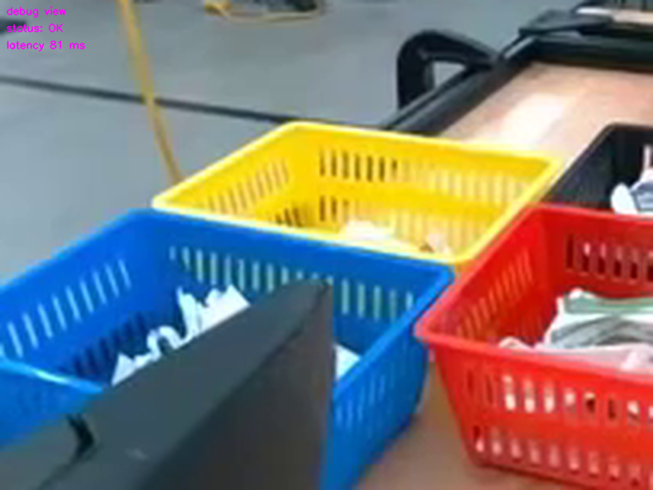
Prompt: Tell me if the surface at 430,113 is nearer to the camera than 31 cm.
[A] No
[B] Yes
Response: A

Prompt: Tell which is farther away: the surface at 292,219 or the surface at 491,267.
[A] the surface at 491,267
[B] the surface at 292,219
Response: B

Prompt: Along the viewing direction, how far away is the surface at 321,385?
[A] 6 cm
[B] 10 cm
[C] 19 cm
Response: B

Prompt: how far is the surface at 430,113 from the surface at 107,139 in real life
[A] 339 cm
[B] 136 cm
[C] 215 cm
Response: C

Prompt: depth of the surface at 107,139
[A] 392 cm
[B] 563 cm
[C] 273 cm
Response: C

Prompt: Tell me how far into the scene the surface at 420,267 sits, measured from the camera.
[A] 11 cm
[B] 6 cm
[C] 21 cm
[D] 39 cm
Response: D

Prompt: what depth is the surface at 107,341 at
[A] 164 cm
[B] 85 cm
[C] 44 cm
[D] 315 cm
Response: C

